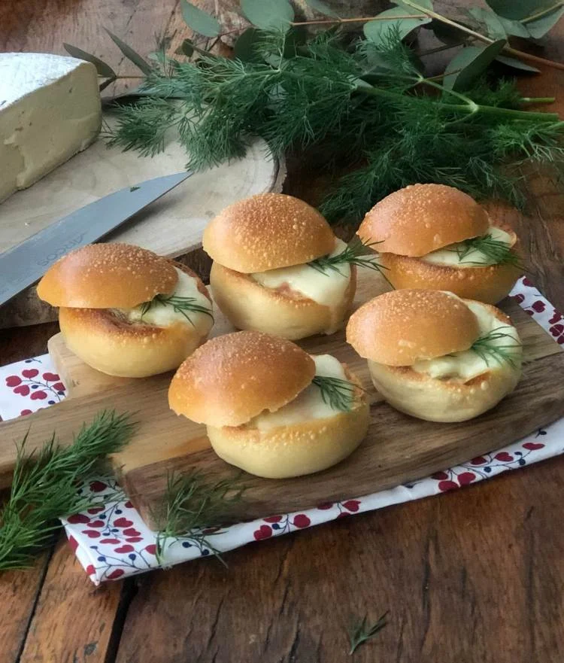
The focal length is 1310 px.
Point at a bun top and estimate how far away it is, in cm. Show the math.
Location: (239, 378)
Edges: (168, 397), (313, 360)
Size in pixels = √((313 − 168)² + (397 − 360)²) = 150 px
Physical size ≈ 5.9 cm
Depth = focal length × physical size ÷ size in pixels = 1310 × 5.9 ÷ 150 = 51.5 cm
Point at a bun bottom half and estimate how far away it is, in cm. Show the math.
Location: (292, 445)
Edges: (218, 455), (365, 434)
Size in pixels = √((365 − 218)² + (455 − 434)²) = 148 px
Physical size ≈ 5.9 cm
Depth = focal length × physical size ÷ size in pixels = 1310 × 5.9 ÷ 148 = 52.2 cm
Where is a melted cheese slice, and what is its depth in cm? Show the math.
Location: (470, 357)
Edges: (430, 376), (512, 326)
Size in pixels = √((512 − 430)² + (376 − 326)²) = 96 px
Physical size ≈ 4.0 cm
Depth = focal length × physical size ÷ size in pixels = 1310 × 4.0 ÷ 96 = 54.6 cm
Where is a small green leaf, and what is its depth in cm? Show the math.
Location: (392, 20)
Edges: (364, 31), (429, 18)
Size in pixels = √((429 − 364)² + (31 − 18)²) = 66 px
Physical size ≈ 4.0 cm
Depth = focal length × physical size ÷ size in pixels = 1310 × 4.0 ÷ 66 = 79.4 cm
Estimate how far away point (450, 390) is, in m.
0.534
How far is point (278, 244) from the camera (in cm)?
58.2
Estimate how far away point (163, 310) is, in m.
0.574
